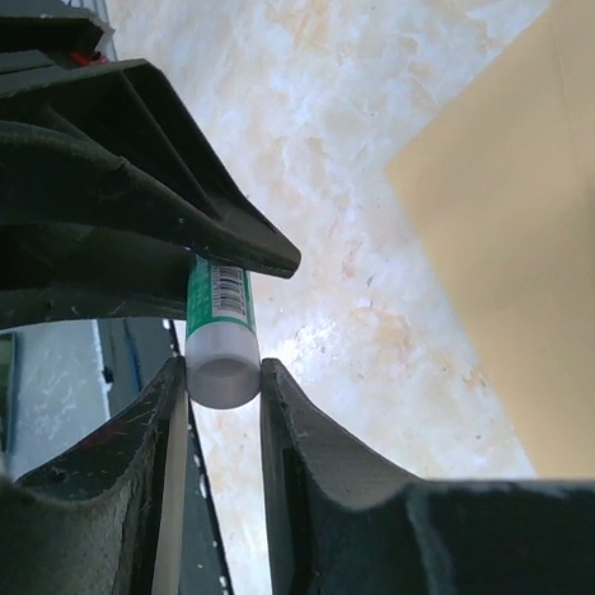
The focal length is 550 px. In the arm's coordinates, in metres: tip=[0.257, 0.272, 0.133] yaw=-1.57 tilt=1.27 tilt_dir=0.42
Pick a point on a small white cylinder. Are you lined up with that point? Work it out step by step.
Small white cylinder: at (220, 327)
Where the gripper would land if lowered vertically: (466, 380)
Error right in the picture ≈ 0.008 m (measured parallel to the ground, though from here the point appears left of the landing spot)
Error up in the picture ≈ 0.010 m
Picture right, in the arm's axes = (cos(yaw), sin(yaw)) = (cos(-1.57), sin(-1.57)) = (0.001, -1.000)
Picture up, in the arm's axes = (-sin(yaw), cos(yaw)) = (1.000, 0.001)
Move = error right × picture right + error up × picture up = 0.008 × (0.001, -1.000) + 0.010 × (1.000, 0.001) = (0.010, -0.008) m
New position = tip + move = (0.257, 0.272) + (0.010, -0.008) = (0.267, 0.264) m
Length of the move = √(0.010² + (-0.008)²) = 0.013 m
Lined up (within 0.02 m)? 0.013 < 0.02, so yes
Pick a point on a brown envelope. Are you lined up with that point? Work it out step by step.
Brown envelope: at (588, 178)
Where the gripper would land if lowered vertically: (466, 380)
Error right in the picture ≈ 0.055 m
Error up in the picture ≈ 0.068 m
Picture right, in the arm's axes = (cos(yaw), sin(yaw)) = (cos(-1.57), sin(-1.57)) = (0.001, -1.000)
Picture up, in the arm's axes = (-sin(yaw), cos(yaw)) = (1.000, 0.001)
Move = error right × picture right + error up × picture up = 0.055 × (0.001, -1.000) + 0.068 × (1.000, 0.001) = (0.068, -0.055) m
New position = tip + move = (0.257, 0.272) + (0.068, -0.055) = (0.325, 0.217) m
Length of the move = √(0.068² + (-0.055)²) = 0.087 m
Lined up (within 0.02 m)? 0.087 ≥ 0.02, so no
